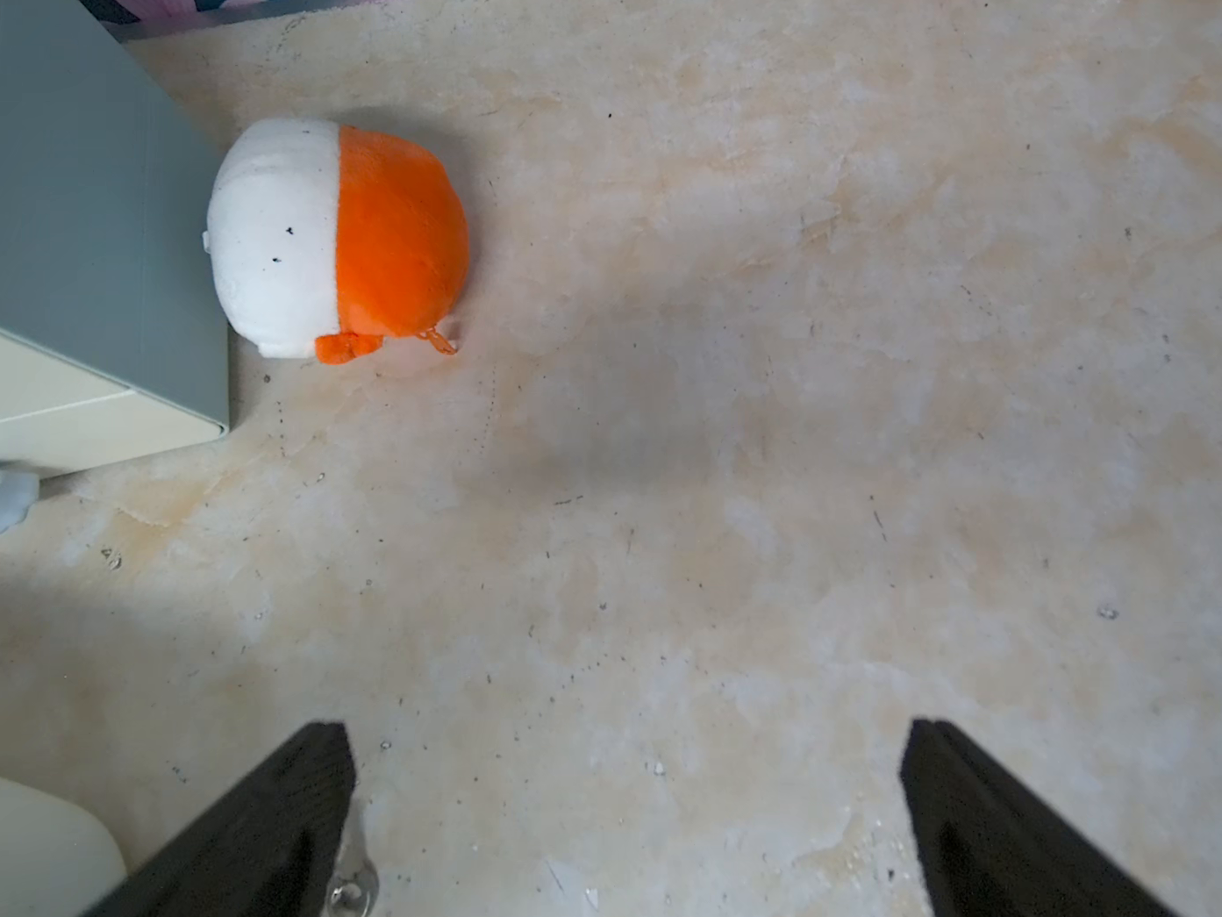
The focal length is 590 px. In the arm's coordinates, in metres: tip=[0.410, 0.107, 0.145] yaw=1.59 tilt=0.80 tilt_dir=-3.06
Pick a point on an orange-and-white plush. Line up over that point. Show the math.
Orange-and-white plush: at (334, 239)
Where the gripper would land: (622, 693)
Gap right in the image ≈ -0.101 m
Gap up in the image ≈ 0.143 m
Image right, in the arm's axes = (cos(yaw), sin(yaw)) = (cos(1.59), sin(1.59)) = (-0.019, 1.000)
Image up, in the arm's axes = (-sin(yaw), cos(yaw)) = (-1.000, -0.019)
Move = gap right * image right + gap up * image up = -0.101 * (-0.019, 1.000) + 0.143 * (-1.000, -0.019) = (-0.141, -0.104) m
Goal = tip + move = (0.410, 0.107) + (-0.141, -0.104) = (0.269, 0.003) m
Length of the move = sqrt((-0.141)^2 + (-0.104)^2) = 0.175 m
Lined up already (within 0.02 m)? 0.175 >= 0.02, so no
